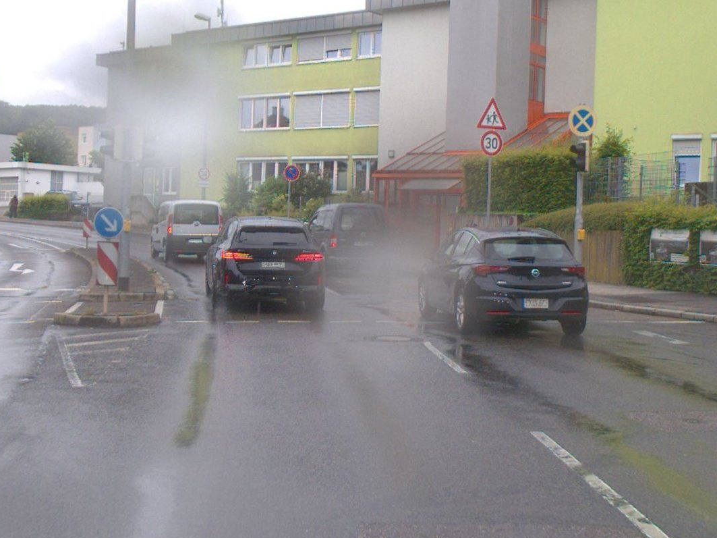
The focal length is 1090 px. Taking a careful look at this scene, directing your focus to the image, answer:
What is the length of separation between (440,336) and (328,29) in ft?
139

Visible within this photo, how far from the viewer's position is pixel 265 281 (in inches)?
676

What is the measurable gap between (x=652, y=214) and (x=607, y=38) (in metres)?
18.1

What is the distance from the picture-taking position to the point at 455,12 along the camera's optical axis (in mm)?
42435

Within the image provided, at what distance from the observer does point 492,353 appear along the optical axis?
14.4 m

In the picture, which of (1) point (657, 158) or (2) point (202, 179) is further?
(2) point (202, 179)

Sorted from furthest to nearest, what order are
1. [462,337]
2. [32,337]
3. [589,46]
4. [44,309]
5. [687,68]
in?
[589,46]
[687,68]
[44,309]
[462,337]
[32,337]

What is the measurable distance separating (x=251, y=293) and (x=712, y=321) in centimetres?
739

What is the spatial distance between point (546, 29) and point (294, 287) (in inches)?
1199

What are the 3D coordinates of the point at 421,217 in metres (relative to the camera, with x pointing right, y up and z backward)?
(2.37, 1.87, -41.27)

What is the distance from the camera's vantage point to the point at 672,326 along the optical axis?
53.8ft

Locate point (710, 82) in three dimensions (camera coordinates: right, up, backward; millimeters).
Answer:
(12278, 6191, -37903)

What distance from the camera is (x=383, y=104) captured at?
49872 mm

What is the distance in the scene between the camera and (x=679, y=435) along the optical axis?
327 inches

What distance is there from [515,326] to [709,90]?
2653 centimetres

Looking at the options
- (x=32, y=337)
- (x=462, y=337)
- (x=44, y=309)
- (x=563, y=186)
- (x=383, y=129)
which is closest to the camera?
(x=32, y=337)

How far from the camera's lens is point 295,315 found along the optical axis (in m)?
17.4

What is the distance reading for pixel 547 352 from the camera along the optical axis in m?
14.0

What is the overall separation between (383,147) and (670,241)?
90.8 feet

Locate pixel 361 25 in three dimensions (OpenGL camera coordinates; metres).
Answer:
(0.15, 11.57, -54.07)

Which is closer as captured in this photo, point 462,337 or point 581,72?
point 462,337

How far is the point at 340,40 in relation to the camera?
2161 inches

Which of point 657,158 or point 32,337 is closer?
point 32,337
